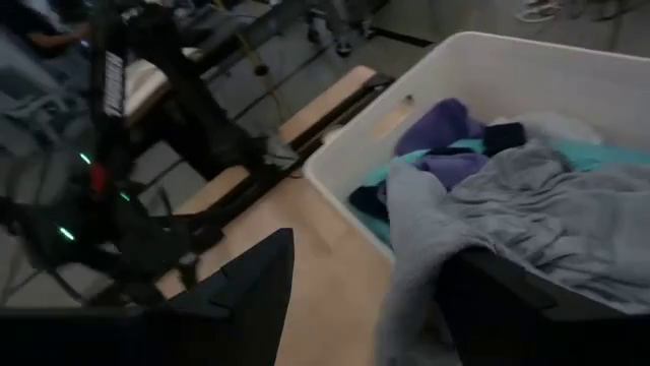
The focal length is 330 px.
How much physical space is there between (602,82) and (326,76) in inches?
89.20

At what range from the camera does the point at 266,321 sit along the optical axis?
0.077 metres

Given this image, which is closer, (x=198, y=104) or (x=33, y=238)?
(x=33, y=238)

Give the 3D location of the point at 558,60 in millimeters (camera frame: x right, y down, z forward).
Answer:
(269, -144, 379)

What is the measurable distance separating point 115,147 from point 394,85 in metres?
0.378

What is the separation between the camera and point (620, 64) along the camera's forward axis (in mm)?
333

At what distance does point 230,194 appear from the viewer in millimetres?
795

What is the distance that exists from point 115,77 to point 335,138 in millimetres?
318

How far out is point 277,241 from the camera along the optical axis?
92mm

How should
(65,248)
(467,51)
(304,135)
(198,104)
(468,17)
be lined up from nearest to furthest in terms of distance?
(65,248)
(467,51)
(198,104)
(304,135)
(468,17)

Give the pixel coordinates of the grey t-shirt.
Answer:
[406, 295]

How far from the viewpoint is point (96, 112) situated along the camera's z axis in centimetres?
42.8

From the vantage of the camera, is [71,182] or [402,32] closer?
[71,182]

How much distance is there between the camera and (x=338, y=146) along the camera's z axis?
1.457 ft

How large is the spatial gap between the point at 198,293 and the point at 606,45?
210.0 cm

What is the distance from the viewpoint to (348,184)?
47.3 cm

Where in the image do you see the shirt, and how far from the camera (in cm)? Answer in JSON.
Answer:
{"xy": [548, 203], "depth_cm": 28.6}

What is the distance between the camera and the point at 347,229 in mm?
609

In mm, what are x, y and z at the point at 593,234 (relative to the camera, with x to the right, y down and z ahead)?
(214, 40, 261)
